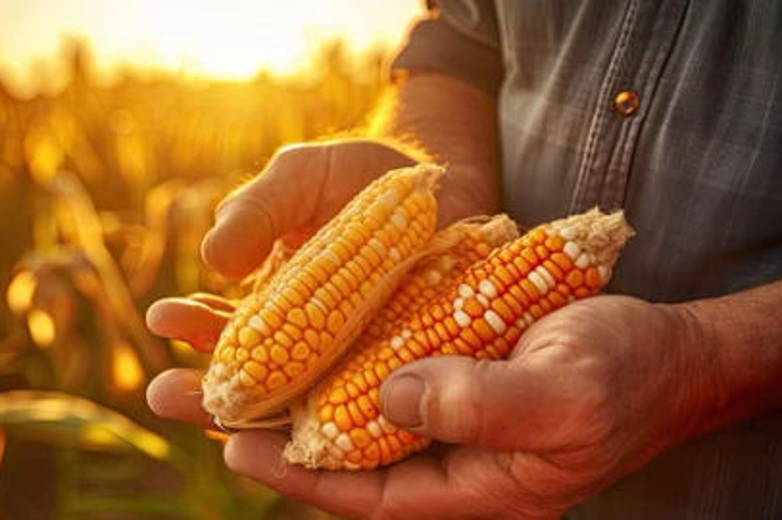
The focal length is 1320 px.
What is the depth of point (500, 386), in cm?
40.7
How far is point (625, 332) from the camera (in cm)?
42.2
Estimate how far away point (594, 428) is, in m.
0.414
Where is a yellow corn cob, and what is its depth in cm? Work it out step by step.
Pixel: (452, 330)
Opposite edges: (287, 457), (621, 215)
Span in the image = sqrt((621 - 287)^2 + (457 - 215)^2) = 412 px
Physical span: about 15.0 cm
Depth = focal length * physical span / span in the image = 1320 * 15.0 / 412 = 48.1 cm
